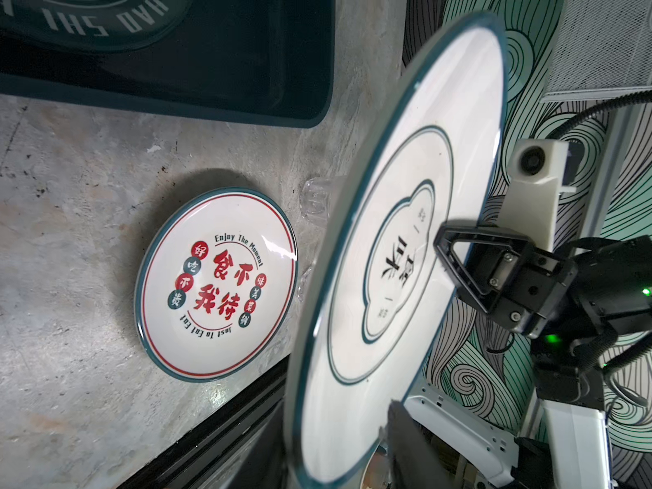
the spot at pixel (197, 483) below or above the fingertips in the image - below
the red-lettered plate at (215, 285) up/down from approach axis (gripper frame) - down: 0.077 meters
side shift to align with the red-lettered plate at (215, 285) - left: 0.133 meters
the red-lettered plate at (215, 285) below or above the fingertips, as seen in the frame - above
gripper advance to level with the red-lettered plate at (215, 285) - 0.199 meters
